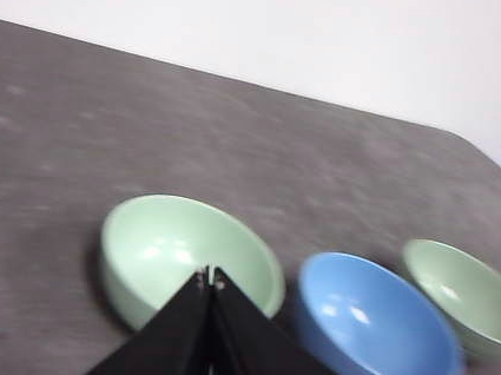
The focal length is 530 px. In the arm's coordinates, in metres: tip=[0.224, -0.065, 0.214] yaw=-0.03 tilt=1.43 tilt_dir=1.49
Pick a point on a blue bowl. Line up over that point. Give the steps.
Blue bowl: at (367, 323)
Going straight down, the gripper lands: below the picture
Gap right in the picture ≈ 0.222 m
Gap up in the picture ≈ 0.259 m
Picture right, in the arm's axes = (cos(yaw), sin(yaw)) = (cos(-0.03), sin(-0.03)) = (1.000, -0.030)
Picture up, in the arm's axes = (-sin(yaw), cos(yaw)) = (0.030, 1.000)
Move = gap right × picture right + gap up × picture up = 0.222 × (1.000, -0.030) + 0.259 × (0.030, 1.000) = (0.230, 0.252) m
New position = tip + move = (0.224, -0.065) + (0.230, 0.252) = (0.454, 0.187) m
Distance to move = √(0.230² + 0.252²) = 0.341 m
Lined up before the move (within 0.02 m)? 0.341 ≥ 0.02, so no
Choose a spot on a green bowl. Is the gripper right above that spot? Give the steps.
Green bowl: at (157, 236)
Going straight down, the gripper lands: below the picture
Gap right in the picture ≈ 0.021 m
Gap up in the picture ≈ 0.262 m
Picture right, in the arm's axes = (cos(yaw), sin(yaw)) = (cos(-0.03), sin(-0.03)) = (1.000, -0.030)
Picture up, in the arm's axes = (-sin(yaw), cos(yaw)) = (0.030, 1.000)
Move = gap right × picture right + gap up × picture up = 0.021 × (1.000, -0.030) + 0.262 × (0.030, 1.000) = (0.029, 0.261) m
New position = tip + move = (0.224, -0.065) + (0.029, 0.261) = (0.253, 0.196) m
Distance to move = √(0.029² + 0.261²) = 0.263 m
Lined up (within 0.02 m)? 0.263 ≥ 0.02, so no
